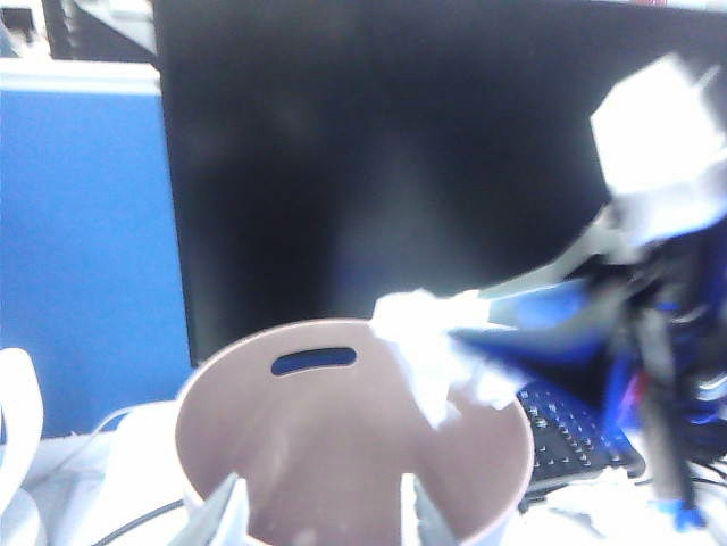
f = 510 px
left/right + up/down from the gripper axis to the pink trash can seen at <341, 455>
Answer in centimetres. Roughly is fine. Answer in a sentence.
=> To line the gripper up with the pink trash can seen at <341, 455> in its own frame, it should move 2 cm left and 24 cm down.
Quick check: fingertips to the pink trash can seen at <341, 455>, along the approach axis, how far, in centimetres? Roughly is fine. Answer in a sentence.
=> In the pointing direction, the distance still to close between the jaws and the pink trash can seen at <341, 455> is 22 cm.
